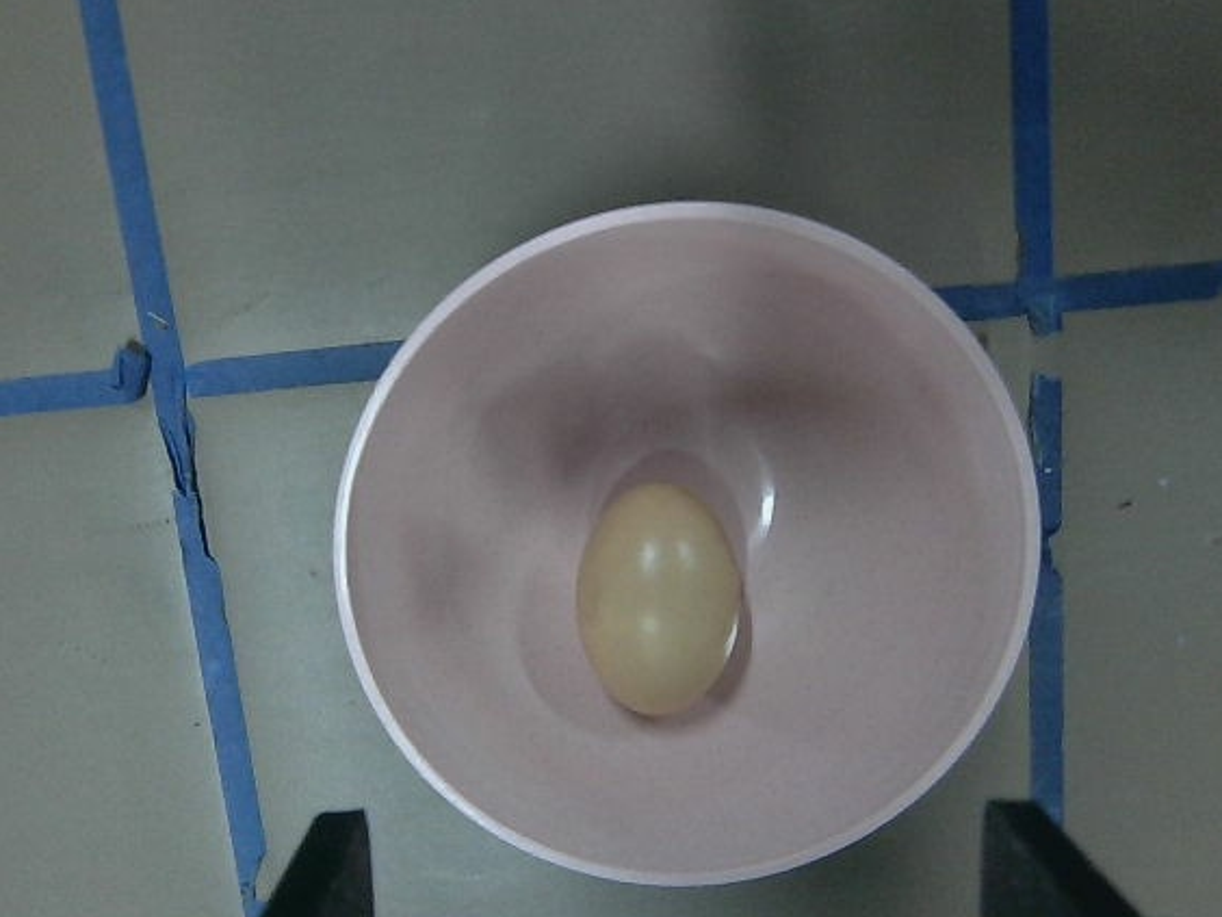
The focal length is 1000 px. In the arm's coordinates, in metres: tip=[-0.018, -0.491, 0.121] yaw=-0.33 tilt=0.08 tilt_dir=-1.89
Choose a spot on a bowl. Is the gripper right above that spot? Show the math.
Bowl: at (737, 354)
Spot straight below the gripper: (640, 640)
Gap right in the image ≈ 0.026 m
Gap up in the image ≈ 0.068 m
Image right, in the arm's axes = (cos(yaw), sin(yaw)) = (cos(-0.33), sin(-0.33)) = (0.946, -0.324)
Image up, in the arm's axes = (-sin(yaw), cos(yaw)) = (0.324, 0.946)
Move = gap right × image right + gap up × image up = 0.026 × (0.946, -0.324) + 0.068 × (0.324, 0.946) = (0.047, 0.056) m
Target = tip + move = (-0.018, -0.491) + (0.047, 0.056) = (0.029, -0.435) m
Length of the move = √(0.047² + 0.056²) = 0.073 m
Lined up (within 0.02 m)? 0.073 ≥ 0.02, so no
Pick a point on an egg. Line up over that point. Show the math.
Egg: at (659, 575)
Spot straight below the gripper: (640, 640)
Gap right in the image ≈ 0.004 m
Gap up in the image ≈ 0.015 m
Image right, in the arm's axes = (cos(yaw), sin(yaw)) = (cos(-0.33), sin(-0.33)) = (0.946, -0.324)
Image up, in the arm's axes = (-sin(yaw), cos(yaw)) = (0.324, 0.946)
Move = gap right × image right + gap up × image up = 0.004 × (0.946, -0.324) + 0.015 × (0.324, 0.946) = (0.009, 0.013) m
Target = tip + move = (-0.018, -0.491) + (0.009, 0.013) = (-0.009, -0.478) m
Length of the move = √(0.009² + 0.013²) = 0.016 m
Lined up already (within 0.02 m)? 0.016 < 0.02, so yes
